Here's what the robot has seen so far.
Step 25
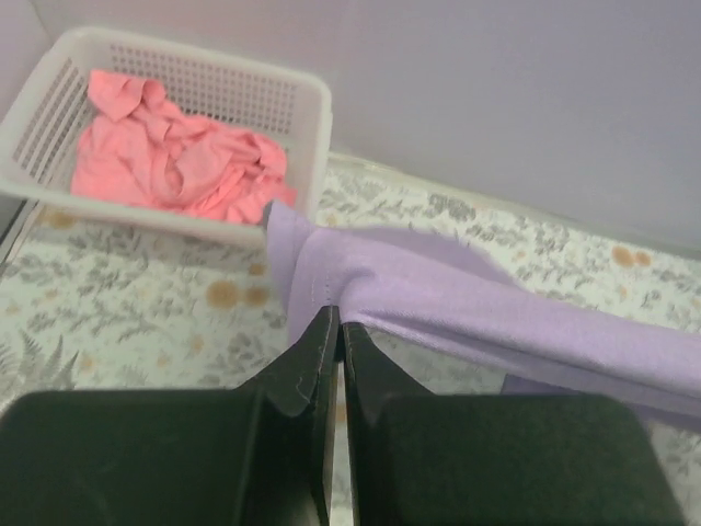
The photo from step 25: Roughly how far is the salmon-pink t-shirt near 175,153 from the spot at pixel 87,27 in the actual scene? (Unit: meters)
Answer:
0.188 m
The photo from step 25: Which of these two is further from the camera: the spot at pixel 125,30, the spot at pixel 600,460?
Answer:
The spot at pixel 125,30
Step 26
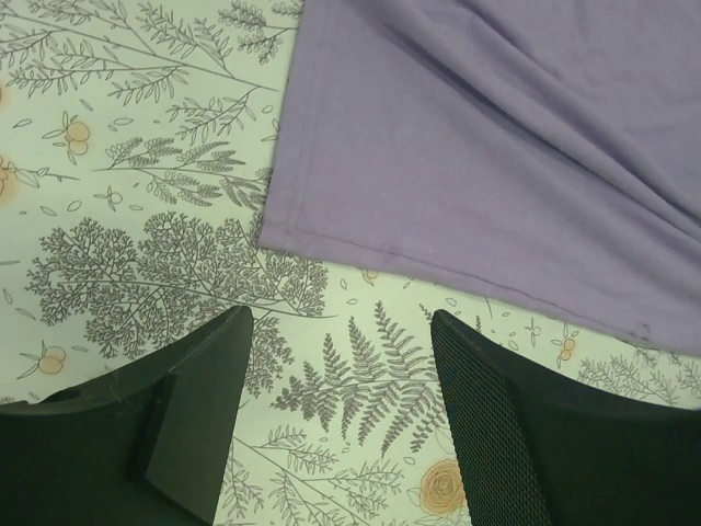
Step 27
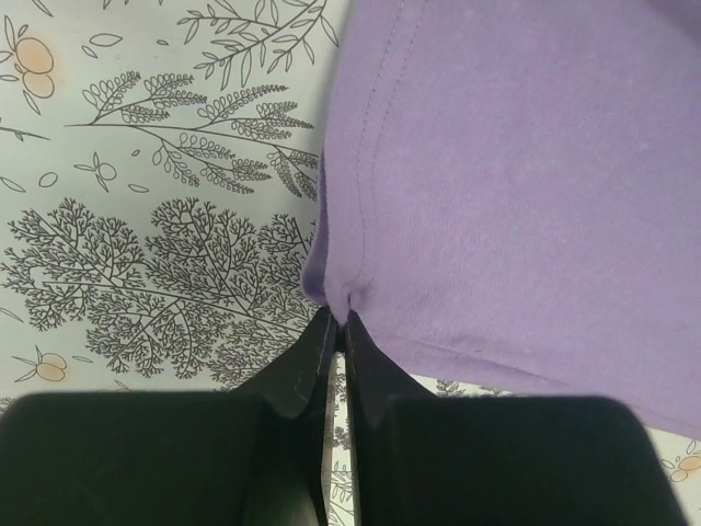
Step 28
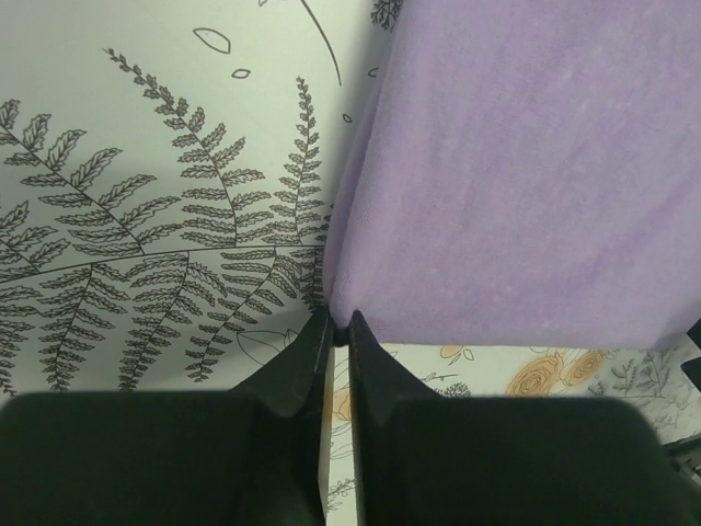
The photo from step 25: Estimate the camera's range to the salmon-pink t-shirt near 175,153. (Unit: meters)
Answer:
0.573 m
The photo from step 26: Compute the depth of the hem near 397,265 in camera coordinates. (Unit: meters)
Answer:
0.267 m
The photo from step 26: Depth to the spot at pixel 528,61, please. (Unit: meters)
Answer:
0.279 m
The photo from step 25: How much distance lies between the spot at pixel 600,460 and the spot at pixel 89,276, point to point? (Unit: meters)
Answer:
0.575 m
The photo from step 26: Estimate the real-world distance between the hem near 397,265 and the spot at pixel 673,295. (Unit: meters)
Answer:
0.235 m
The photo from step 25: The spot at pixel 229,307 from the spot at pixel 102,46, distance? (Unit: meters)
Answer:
0.378 m
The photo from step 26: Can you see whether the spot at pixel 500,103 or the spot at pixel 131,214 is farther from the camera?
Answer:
The spot at pixel 500,103
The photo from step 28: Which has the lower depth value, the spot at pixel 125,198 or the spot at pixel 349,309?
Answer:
The spot at pixel 125,198
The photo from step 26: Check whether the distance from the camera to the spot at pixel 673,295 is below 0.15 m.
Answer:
No
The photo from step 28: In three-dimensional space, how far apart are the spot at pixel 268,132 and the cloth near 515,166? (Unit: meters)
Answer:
0.086 m
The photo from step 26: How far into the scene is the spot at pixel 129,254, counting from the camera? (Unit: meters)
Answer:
0.226 m
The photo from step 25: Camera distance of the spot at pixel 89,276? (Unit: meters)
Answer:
0.508 m
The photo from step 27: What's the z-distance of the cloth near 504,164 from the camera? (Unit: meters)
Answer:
0.146 m
